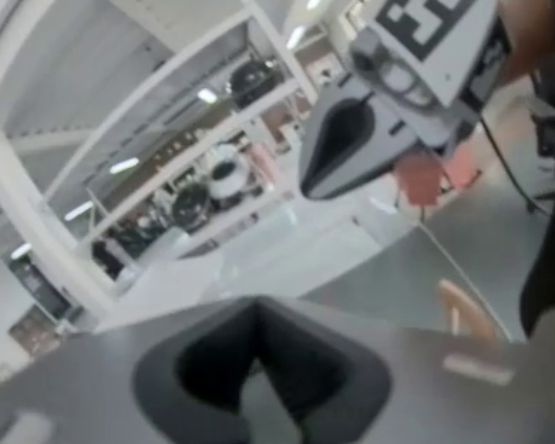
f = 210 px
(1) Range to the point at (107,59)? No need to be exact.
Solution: It's 53 inches away.
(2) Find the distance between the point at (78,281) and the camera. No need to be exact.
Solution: Around 45 inches.
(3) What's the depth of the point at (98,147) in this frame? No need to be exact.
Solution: The depth is 37 inches.
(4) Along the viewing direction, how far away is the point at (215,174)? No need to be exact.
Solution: It's about 48 inches away.
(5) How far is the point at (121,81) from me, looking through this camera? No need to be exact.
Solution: It's 74 inches away.
